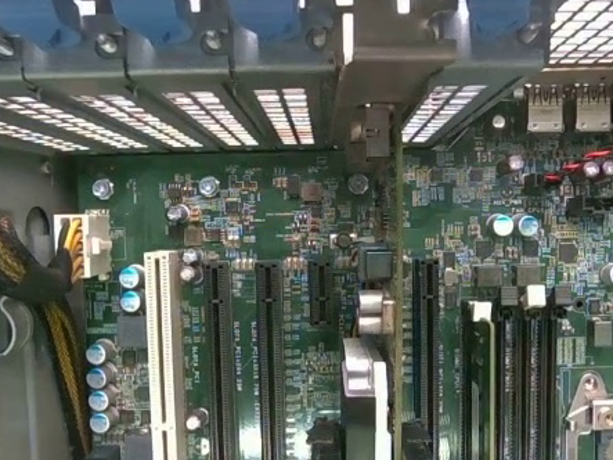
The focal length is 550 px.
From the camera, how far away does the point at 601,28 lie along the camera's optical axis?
144 mm

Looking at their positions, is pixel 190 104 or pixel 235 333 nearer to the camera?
pixel 190 104

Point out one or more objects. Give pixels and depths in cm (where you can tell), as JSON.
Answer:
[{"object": "flat green circuit-board gpu", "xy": [366, 445]}, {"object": "motherboard", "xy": [285, 209], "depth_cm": 21.7}]

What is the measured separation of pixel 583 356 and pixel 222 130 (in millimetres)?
164

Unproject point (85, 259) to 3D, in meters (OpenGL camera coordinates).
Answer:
(-0.078, -0.011, -0.197)

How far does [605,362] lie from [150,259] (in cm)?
18.4

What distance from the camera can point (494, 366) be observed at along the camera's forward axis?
0.694ft

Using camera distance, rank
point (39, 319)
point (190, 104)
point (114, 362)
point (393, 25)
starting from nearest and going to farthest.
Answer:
point (393, 25) → point (190, 104) → point (39, 319) → point (114, 362)

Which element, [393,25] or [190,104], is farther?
[190,104]

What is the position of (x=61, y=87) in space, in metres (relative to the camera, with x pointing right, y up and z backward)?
(-0.051, 0.030, -0.118)

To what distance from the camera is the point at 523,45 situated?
106 millimetres

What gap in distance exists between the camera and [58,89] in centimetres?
11.9

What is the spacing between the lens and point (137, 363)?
8.64 inches

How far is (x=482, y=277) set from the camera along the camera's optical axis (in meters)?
0.21

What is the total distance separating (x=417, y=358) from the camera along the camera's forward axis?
21.3cm

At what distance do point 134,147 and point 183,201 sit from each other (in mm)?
28

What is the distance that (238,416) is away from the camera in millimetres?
218

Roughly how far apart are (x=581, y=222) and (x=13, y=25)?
0.20m
